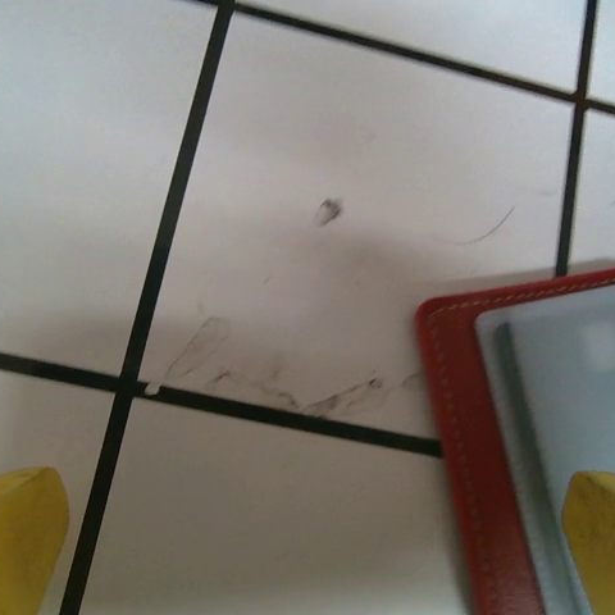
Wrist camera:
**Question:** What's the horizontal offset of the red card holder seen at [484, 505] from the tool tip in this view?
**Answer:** Right 40mm

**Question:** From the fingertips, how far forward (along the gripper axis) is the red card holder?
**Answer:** About 16mm

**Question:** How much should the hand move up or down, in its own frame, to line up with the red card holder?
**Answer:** Down 20mm

